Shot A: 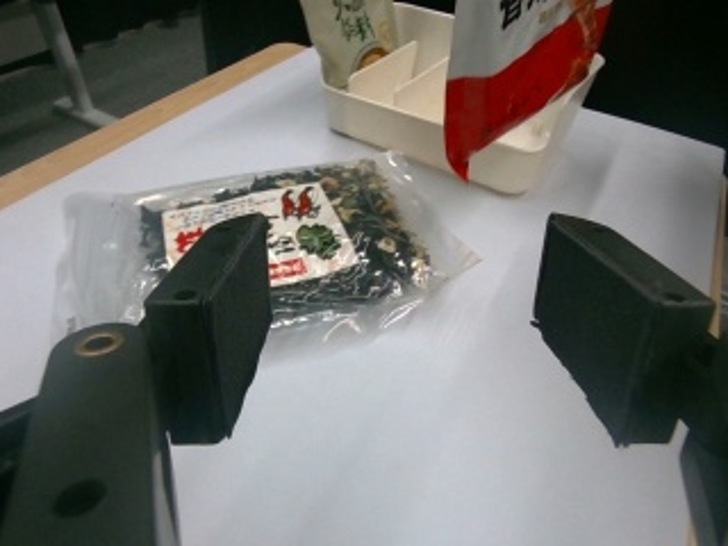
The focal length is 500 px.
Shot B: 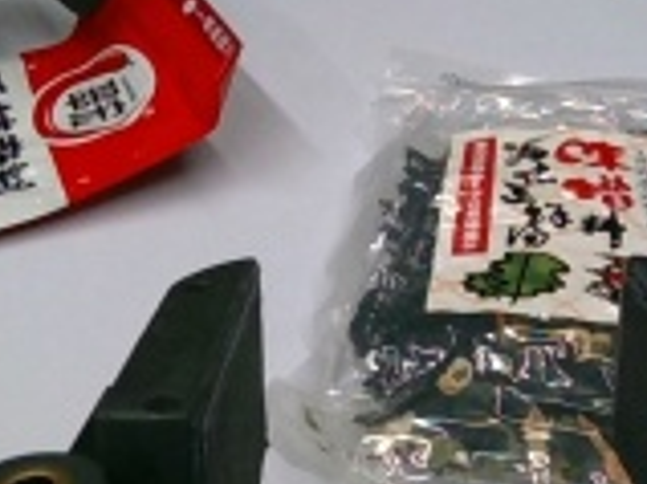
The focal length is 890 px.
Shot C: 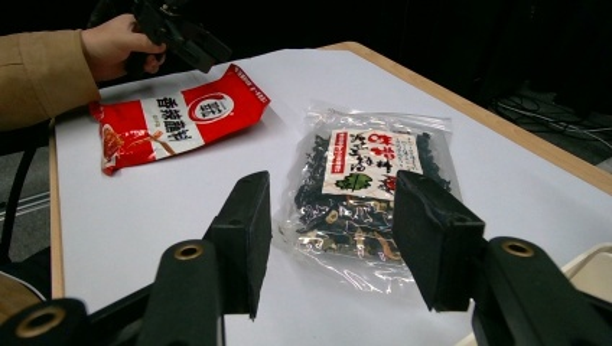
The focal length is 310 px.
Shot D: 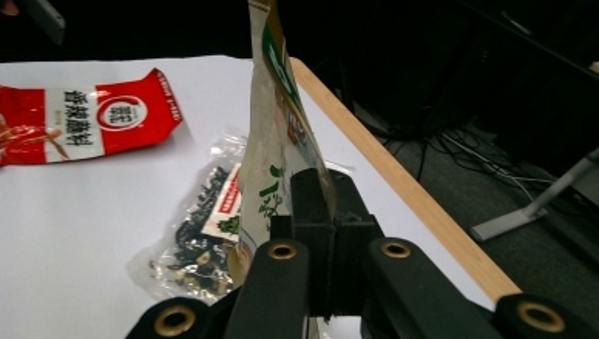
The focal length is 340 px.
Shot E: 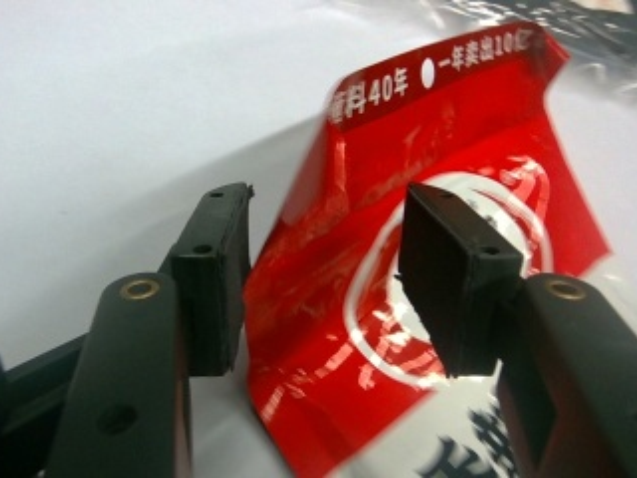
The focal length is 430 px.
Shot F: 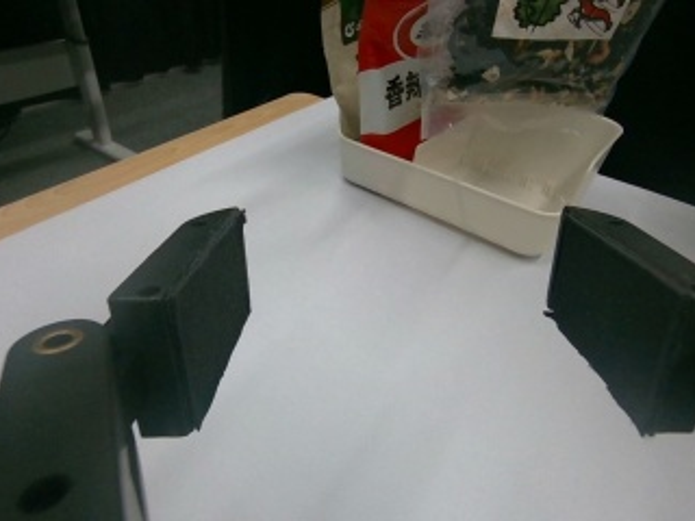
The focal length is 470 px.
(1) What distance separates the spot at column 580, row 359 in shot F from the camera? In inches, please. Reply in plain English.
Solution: About 12.5 in.
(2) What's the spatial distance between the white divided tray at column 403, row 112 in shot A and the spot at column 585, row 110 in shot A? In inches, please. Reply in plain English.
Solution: approx 10.5 in
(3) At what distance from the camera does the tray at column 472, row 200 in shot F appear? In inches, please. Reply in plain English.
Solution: Roughly 15.4 in from the viewpoint.
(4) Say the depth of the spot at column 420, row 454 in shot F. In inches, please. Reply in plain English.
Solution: The camera is 10.0 in from the spot at column 420, row 454 in shot F.
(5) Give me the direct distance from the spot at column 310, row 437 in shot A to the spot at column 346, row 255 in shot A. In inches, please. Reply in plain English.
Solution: Best guess: 4.8 in.
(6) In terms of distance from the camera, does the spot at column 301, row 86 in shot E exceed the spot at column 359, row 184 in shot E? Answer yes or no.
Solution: Yes.
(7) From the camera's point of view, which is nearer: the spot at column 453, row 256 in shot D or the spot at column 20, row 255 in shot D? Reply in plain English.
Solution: Closer: the spot at column 20, row 255 in shot D
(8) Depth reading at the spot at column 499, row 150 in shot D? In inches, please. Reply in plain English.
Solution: I'd say 76.6 in.
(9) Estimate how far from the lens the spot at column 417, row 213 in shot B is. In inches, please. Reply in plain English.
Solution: About 13.4 in from the camera.
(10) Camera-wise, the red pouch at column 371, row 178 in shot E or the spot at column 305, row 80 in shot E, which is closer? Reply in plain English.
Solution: Looks like the red pouch at column 371, row 178 in shot E.
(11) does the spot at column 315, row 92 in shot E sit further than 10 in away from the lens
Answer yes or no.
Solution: No.
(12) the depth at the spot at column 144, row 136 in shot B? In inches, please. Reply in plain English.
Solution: Roughly 15.7 in.
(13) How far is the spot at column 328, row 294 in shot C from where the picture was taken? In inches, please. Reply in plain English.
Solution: Roughly 9.9 in from the viewpoint.
